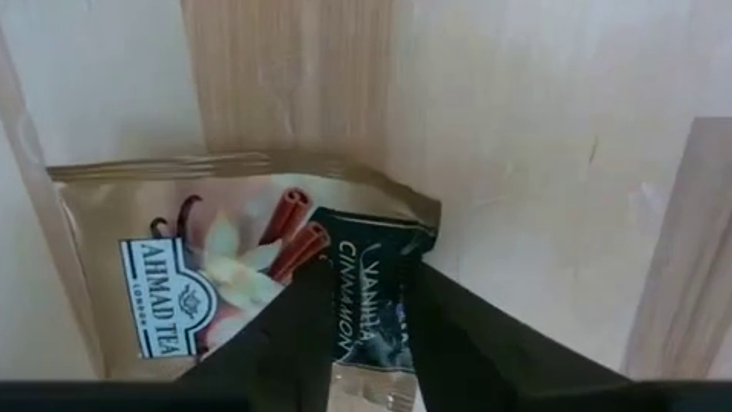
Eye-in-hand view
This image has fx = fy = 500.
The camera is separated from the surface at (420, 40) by 0.09 m.
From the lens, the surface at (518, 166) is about 0.10 m away.
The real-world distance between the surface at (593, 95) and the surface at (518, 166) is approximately 0.02 m.
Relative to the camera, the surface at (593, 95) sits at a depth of 0.09 m.
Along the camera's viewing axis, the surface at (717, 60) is 0.09 m out.
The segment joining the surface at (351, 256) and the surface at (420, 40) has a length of 0.04 m.
